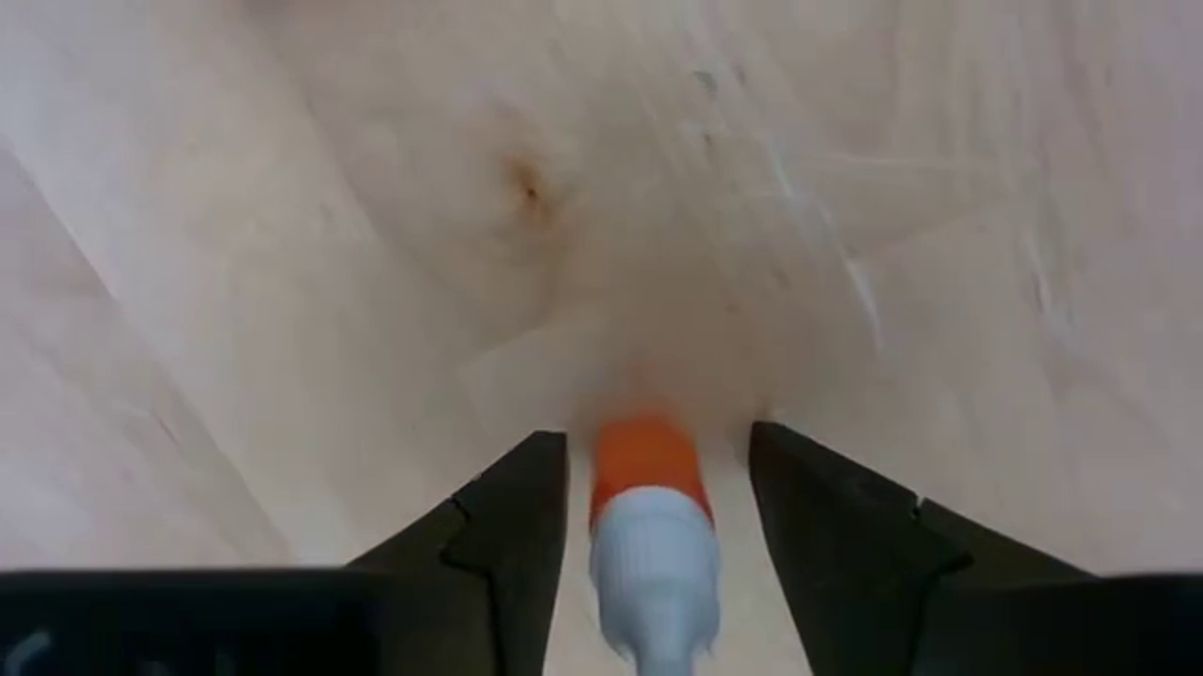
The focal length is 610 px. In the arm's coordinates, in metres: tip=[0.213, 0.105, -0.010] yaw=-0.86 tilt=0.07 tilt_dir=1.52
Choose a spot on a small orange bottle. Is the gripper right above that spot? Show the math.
Small orange bottle: pixel (645, 492)
Spot straight below the gripper: (668, 444)
Gap right in the image ≈ -0.004 m
Gap up in the image ≈ 0.003 m
Image right, in the arm's axes = (cos(yaw), sin(yaw)) = (cos(-0.86), sin(-0.86)) = (0.652, -0.758)
Image up, in the arm's axes = (-sin(yaw), cos(yaw)) = (0.758, 0.652)
Move = gap right × image right + gap up × image up = -0.004 × (0.652, -0.758) + 0.003 × (0.758, 0.652) = (0.000, 0.005) m
Goal = tip + move = (0.213, 0.105) + (0.000, 0.005) = (0.213, 0.110) m
Length of the move = √(0.000² + 0.005²) = 0.005 m
Lined up (within 0.02 m)? 0.005 < 0.02, so yes
